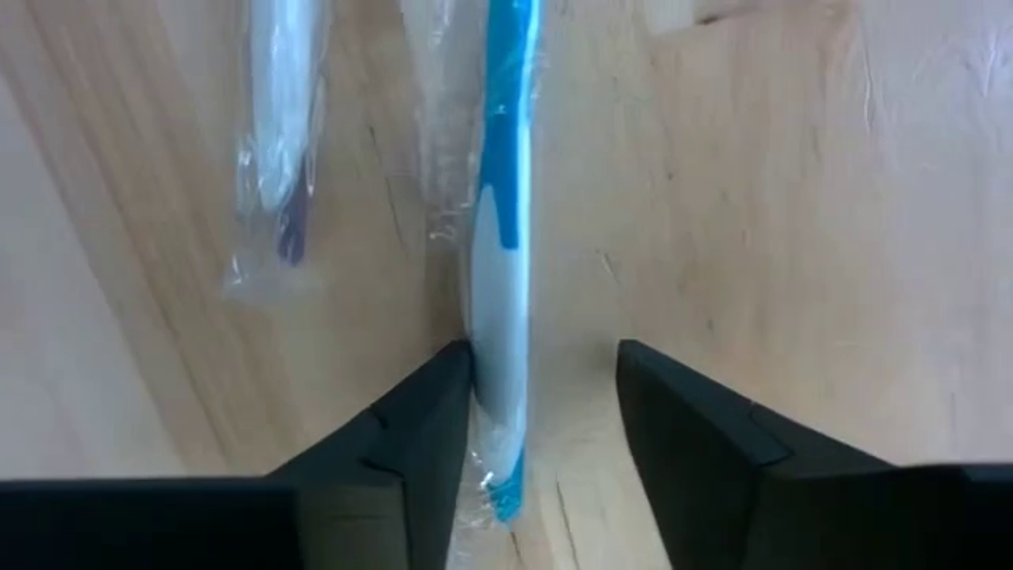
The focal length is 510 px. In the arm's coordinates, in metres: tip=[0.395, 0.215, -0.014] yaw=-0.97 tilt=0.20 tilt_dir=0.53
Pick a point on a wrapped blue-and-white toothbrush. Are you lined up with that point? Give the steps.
Wrapped blue-and-white toothbrush: pixel (505, 238)
Spot straight below the gripper: (553, 366)
Offset right in the picture ≈ -0.010 m
Offset up in the picture ≈ 0.028 m
Picture right, in the arm's axes = (cos(yaw), sin(yaw)) = (cos(-0.97), sin(-0.97)) = (0.565, -0.825)
Picture up, in the arm's axes = (-sin(yaw), cos(yaw)) = (0.825, 0.565)
Move = offset right * picture right + offset up * picture up = -0.010 * (0.565, -0.825) + 0.028 * (0.825, 0.565) = (0.017, 0.024) m
Target = tip + move = (0.395, 0.215) + (0.017, 0.024) = (0.412, 0.239) m
Distance to move = sqrt(0.017^2 + 0.024^2) = 0.029 m
Lined up (within 0.02 m)? 0.029 >= 0.02, so no
